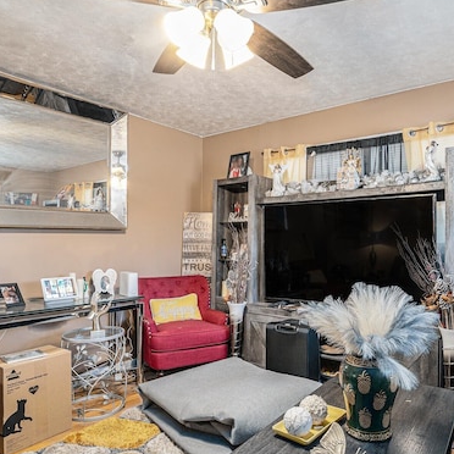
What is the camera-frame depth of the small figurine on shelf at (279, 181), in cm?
361.5
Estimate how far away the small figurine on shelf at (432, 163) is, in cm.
280.3
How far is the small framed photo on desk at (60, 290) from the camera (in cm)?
292.7
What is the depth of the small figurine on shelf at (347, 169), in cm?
322.2
